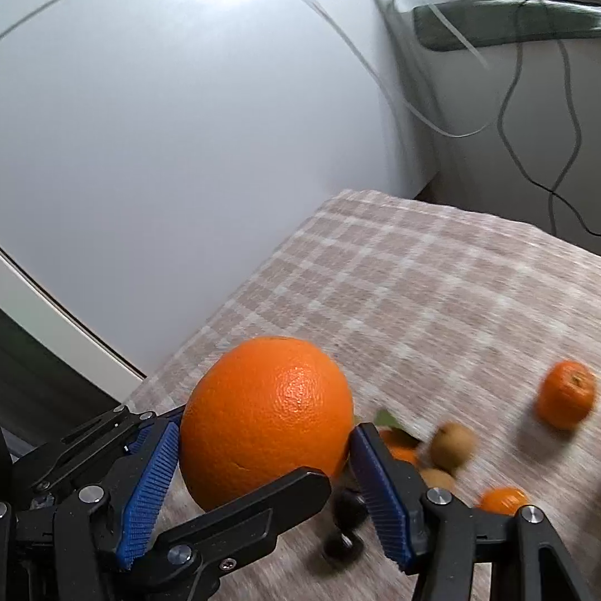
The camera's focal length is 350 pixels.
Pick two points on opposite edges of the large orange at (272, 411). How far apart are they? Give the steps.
Physical size ≈ 6.2 cm
Edges: (180, 438), (350, 390)
Size in pixels = √((350 - 180)² + (438 - 390)²) = 177 px
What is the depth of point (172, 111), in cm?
28.5
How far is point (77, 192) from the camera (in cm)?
27.1
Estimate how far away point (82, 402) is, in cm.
37.0
